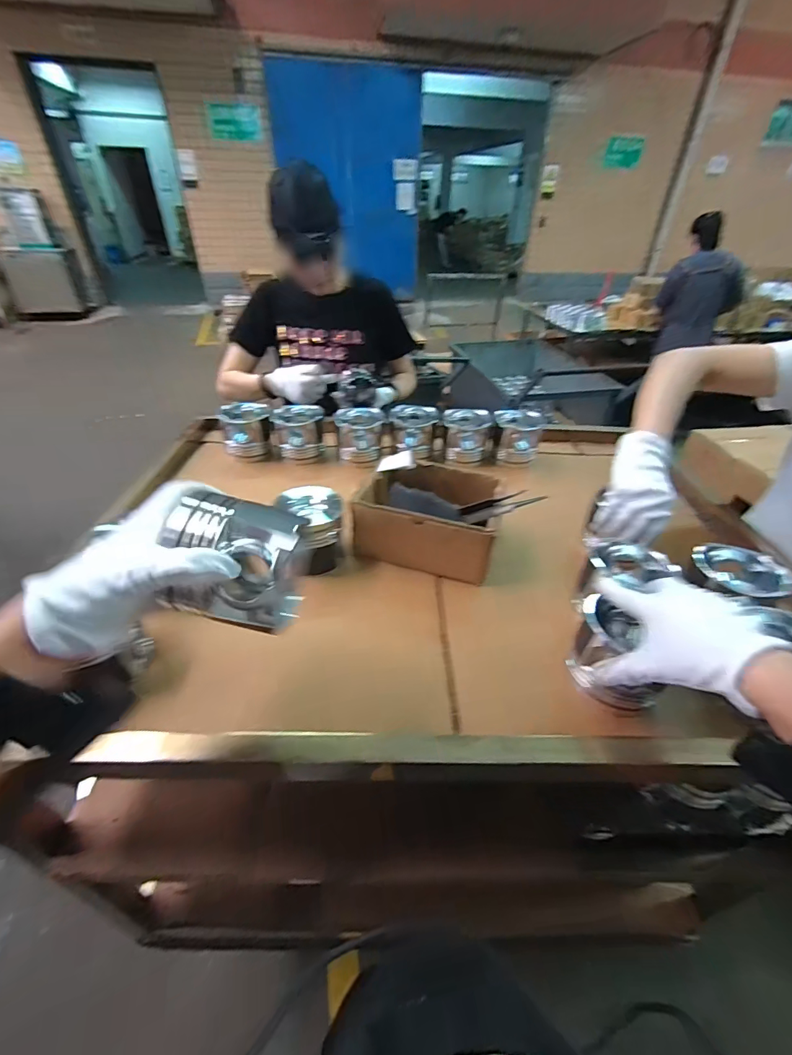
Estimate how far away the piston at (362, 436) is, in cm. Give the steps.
Edge pixels: (359, 408), (359, 465)
Real span ≈ 11.3 cm
Apparent span = 465 − 408 = 57 px
Focal length ≈ 430 px
Distance = focal length × real span / apparent span = 430 × 11.3 / 57 = 85.2 cm
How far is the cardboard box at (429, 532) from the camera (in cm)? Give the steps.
Edge pixels: (352, 528), (496, 528)
Real span ≈ 21.3 cm
Apparent span = 496 − 352 = 144 px
Distance = focal length × real span / apparent span = 430 × 21.3 / 144 = 63.6 cm
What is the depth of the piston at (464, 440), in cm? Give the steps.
Edge pixels: (467, 408), (467, 465)
Real span ≈ 11.6 cm
Apparent span = 465 − 408 = 57 px
Distance = focal length × real span / apparent span = 430 × 11.6 / 57 = 87.5 cm
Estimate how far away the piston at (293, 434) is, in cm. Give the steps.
Edge pixels: (297, 405), (297, 463)
Real span ≈ 11.6 cm
Apparent span = 463 − 405 = 58 px
Distance = focal length × real span / apparent span = 430 × 11.6 / 58 = 86.0 cm
